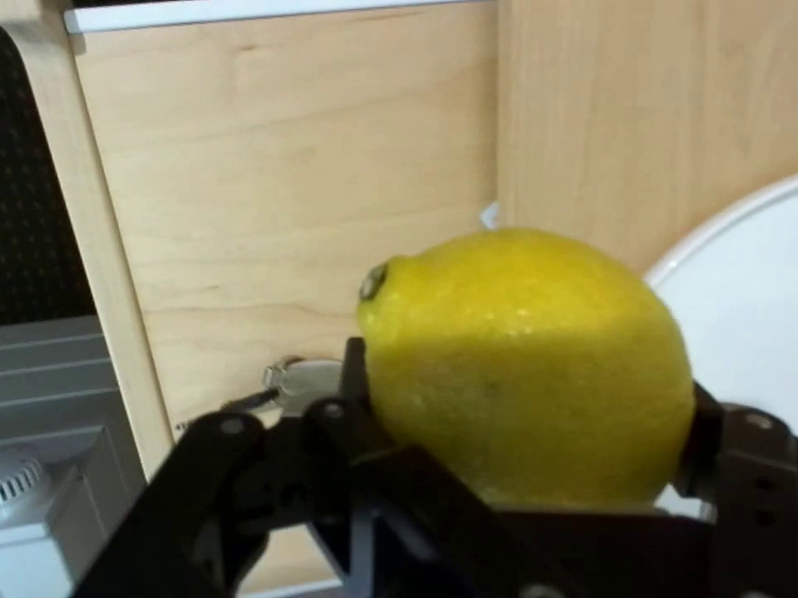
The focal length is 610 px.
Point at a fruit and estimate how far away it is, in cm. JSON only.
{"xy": [523, 366], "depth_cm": 12.1}
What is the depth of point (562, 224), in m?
0.283
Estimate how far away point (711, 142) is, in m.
0.275
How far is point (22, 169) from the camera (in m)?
0.908
